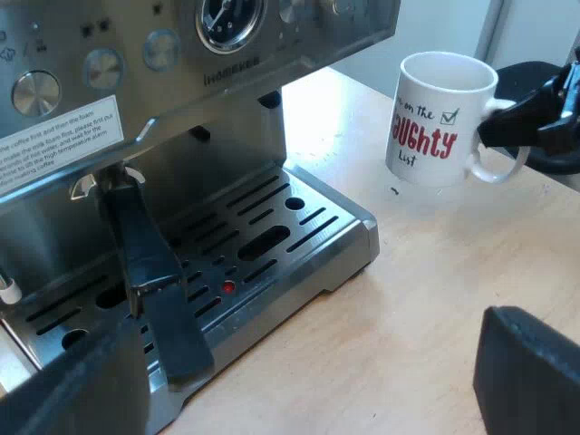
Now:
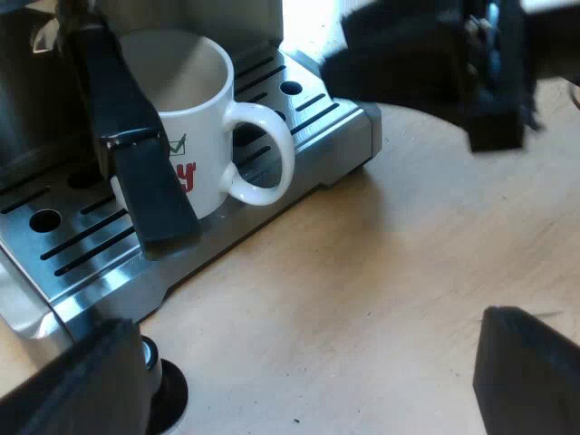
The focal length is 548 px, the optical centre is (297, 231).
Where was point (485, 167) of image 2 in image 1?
[477, 265]
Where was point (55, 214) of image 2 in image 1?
[85, 333]
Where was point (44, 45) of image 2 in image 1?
[80, 193]
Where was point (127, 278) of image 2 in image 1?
hidden
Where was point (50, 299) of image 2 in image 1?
hidden
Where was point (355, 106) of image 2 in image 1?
[353, 217]
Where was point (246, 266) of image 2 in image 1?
[258, 371]
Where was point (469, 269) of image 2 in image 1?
[468, 366]
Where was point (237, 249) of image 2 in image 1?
[250, 355]
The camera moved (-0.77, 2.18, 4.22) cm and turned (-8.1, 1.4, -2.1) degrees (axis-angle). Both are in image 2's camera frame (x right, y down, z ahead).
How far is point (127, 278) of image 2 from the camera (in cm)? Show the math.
Match in image 1: hidden, so can't triangulate
Estimated depth ≈ 33.6 cm
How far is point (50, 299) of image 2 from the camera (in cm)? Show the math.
Match in image 1: hidden, so can't triangulate
Estimated depth ≈ 31.9 cm
